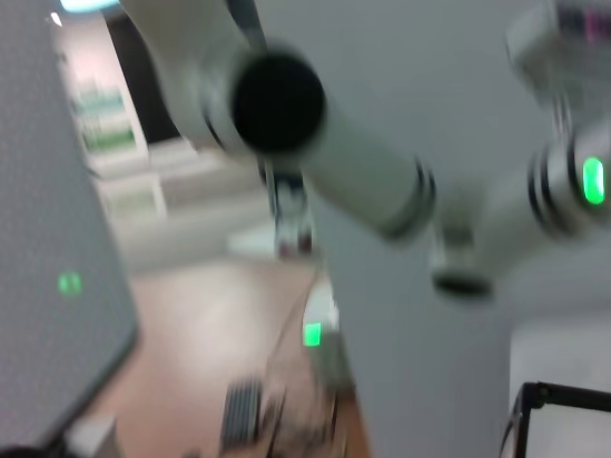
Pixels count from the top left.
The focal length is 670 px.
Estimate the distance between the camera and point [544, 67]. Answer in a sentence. The depth is 0.591 m.
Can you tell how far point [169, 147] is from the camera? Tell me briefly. 3.785 m.
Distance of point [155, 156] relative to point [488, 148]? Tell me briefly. Roughly 3.365 m.
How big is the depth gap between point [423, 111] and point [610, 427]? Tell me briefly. 0.137 m, approximately.
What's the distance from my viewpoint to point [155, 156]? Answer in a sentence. The depth is 3.819 m.
